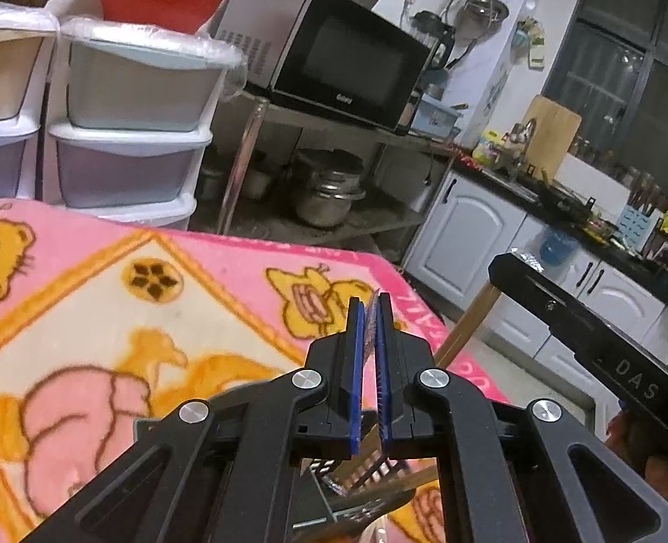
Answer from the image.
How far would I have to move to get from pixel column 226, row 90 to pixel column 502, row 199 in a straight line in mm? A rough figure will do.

1307 mm

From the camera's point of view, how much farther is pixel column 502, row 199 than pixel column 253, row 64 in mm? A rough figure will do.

796 mm

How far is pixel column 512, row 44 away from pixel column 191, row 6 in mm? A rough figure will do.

1865 mm

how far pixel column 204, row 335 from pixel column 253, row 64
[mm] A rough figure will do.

605 mm

